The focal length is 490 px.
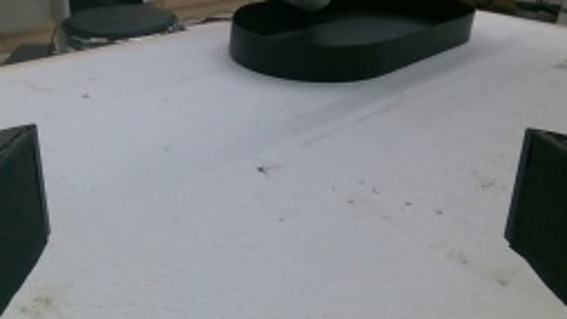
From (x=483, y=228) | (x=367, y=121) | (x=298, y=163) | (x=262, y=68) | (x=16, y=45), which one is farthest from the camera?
(x=16, y=45)

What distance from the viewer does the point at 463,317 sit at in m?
0.184

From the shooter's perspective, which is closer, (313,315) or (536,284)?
(313,315)

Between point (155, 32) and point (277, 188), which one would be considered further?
point (155, 32)

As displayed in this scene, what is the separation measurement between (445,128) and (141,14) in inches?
46.47

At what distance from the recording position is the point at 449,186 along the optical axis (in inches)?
10.32

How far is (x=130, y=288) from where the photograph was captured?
0.592 ft

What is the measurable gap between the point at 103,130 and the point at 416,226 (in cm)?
18.7

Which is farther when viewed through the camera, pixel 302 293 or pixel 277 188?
pixel 277 188

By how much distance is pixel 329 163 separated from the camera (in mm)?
273

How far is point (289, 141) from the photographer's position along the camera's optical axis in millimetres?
292

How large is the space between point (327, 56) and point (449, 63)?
0.133m

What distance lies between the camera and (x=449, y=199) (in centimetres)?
25.1

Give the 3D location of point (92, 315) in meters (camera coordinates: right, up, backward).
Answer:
(-0.067, -0.055, -0.168)

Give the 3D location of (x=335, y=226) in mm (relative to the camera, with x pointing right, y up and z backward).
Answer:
(23, -29, -224)

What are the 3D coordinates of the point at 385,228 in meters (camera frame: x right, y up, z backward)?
(0.044, -0.030, -0.226)

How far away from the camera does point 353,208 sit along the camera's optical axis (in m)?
0.238

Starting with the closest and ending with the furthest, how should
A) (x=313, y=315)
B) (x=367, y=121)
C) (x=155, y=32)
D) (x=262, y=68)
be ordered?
(x=313, y=315) < (x=367, y=121) < (x=262, y=68) < (x=155, y=32)

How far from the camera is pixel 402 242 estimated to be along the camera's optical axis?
0.219 meters

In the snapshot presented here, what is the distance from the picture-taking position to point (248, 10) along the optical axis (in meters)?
0.463

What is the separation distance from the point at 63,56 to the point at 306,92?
21.8cm

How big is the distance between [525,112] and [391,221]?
0.593 feet

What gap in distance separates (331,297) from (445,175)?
11.6 centimetres
